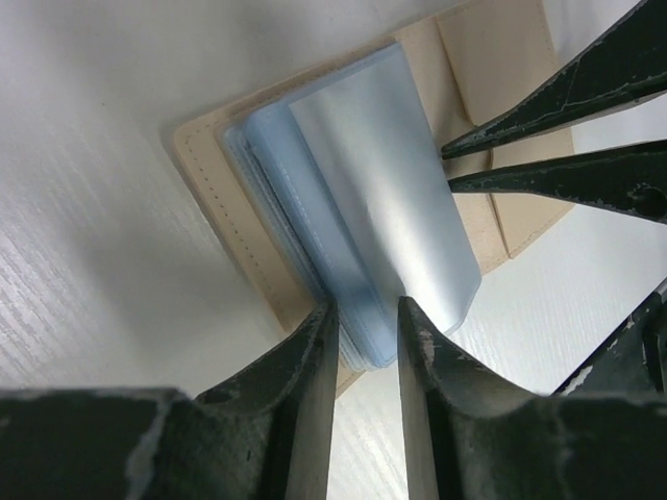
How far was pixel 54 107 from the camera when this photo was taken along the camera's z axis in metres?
0.12

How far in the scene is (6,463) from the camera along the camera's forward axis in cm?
3.2

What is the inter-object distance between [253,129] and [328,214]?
33 mm

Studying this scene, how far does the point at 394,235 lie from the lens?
0.15 metres

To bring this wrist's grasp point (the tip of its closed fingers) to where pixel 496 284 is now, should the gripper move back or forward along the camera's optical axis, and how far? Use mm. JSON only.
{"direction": "forward", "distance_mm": 53}

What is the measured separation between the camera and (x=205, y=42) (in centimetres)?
13.2

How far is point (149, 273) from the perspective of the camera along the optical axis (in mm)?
135

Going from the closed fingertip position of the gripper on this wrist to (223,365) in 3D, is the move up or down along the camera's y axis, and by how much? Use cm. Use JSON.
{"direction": "down", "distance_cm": 1.8}

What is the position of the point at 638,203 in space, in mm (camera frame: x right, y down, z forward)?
(72, -11, 99)

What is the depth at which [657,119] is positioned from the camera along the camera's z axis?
0.796 feet

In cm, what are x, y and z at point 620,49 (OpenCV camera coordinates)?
(6.4, -4.5, 9.5)

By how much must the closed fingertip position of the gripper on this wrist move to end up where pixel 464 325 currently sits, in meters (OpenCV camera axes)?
(0.047, 0.015, 0.047)

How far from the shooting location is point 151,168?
13.1cm

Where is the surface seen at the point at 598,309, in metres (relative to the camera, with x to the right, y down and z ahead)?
(0.151, 0.034, 0.243)

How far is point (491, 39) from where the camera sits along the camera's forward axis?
0.584 feet

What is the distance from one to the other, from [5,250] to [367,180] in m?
0.10

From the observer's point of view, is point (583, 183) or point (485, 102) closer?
point (583, 183)

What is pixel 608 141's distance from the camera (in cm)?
22.5

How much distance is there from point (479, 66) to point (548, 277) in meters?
0.11

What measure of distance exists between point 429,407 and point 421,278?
91 mm

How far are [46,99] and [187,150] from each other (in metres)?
0.03

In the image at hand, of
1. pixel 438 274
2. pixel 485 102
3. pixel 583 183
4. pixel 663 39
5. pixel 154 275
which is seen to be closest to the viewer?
pixel 663 39

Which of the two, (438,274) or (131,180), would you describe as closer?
(131,180)

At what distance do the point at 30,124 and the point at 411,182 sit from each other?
0.347 feet

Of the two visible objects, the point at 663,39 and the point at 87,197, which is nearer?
the point at 663,39

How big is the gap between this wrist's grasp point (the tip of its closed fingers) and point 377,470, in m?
0.08

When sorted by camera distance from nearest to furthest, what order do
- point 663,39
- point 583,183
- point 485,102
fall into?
1. point 663,39
2. point 583,183
3. point 485,102
